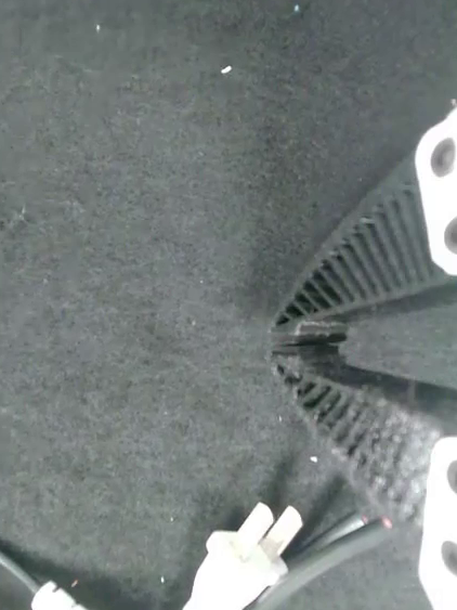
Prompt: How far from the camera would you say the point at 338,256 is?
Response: Approx. 102 mm.

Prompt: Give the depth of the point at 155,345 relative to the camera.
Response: Approx. 133 mm.

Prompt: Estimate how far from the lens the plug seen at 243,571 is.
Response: Approx. 130 mm.

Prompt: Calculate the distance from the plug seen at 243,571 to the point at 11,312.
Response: Approx. 93 mm.

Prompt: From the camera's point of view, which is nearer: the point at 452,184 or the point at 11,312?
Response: The point at 452,184.

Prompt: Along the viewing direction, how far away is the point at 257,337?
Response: Approx. 133 mm.

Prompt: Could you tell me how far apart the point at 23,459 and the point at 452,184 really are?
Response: Approx. 126 mm.

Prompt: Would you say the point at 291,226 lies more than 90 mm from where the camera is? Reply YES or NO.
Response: YES.

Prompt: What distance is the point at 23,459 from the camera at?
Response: Approx. 137 mm.

